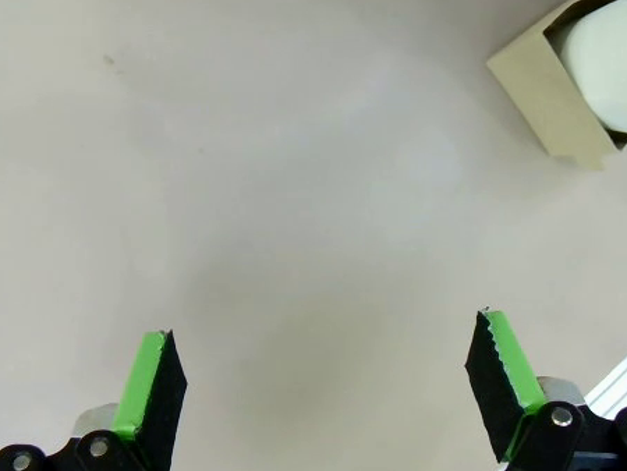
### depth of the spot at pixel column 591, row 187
approx. 34.3 cm

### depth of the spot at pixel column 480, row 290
approx. 35.0 cm

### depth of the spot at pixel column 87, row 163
approx. 33.2 cm

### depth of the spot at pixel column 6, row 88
approx. 32.3 cm

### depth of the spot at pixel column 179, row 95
approx. 32.8 cm

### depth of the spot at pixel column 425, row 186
approx. 33.9 cm

